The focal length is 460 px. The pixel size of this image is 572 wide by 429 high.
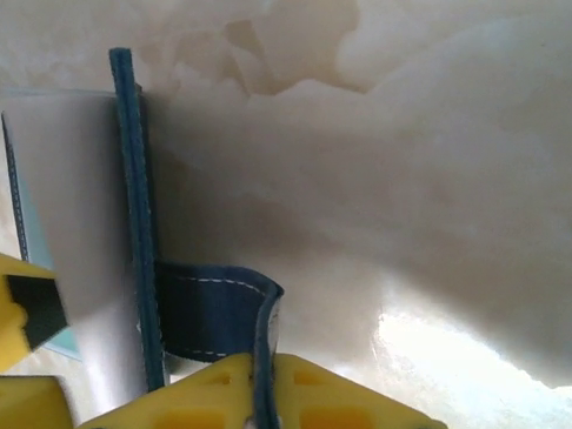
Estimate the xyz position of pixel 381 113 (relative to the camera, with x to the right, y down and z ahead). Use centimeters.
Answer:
(2.3, -2.4, 11.0)

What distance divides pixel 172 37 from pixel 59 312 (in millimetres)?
88

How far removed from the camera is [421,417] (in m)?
0.068

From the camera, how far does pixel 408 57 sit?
4.12 inches

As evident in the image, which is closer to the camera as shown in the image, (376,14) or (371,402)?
(371,402)

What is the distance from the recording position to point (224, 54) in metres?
0.131

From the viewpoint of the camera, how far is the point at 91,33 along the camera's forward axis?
0.521 feet

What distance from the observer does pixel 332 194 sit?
121 millimetres

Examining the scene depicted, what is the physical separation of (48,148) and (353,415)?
8.9cm

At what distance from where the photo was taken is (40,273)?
126mm

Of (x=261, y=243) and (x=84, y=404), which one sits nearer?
(x=261, y=243)

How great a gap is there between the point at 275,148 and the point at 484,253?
5.8 cm

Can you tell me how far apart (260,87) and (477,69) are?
0.055 m

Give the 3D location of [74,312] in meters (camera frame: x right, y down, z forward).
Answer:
(-0.054, 0.025, 0.116)

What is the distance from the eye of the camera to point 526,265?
101 mm

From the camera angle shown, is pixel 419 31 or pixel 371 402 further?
pixel 419 31

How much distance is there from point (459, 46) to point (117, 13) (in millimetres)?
111

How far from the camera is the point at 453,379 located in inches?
4.47

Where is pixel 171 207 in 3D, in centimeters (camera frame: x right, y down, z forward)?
(-3.8, -0.2, 15.3)

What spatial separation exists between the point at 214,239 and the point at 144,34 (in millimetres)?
70

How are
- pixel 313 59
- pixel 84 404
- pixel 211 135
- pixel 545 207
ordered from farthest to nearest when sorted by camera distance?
pixel 84 404 → pixel 211 135 → pixel 313 59 → pixel 545 207

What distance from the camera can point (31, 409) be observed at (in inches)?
2.97

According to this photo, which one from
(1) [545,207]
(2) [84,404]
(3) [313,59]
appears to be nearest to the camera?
(1) [545,207]
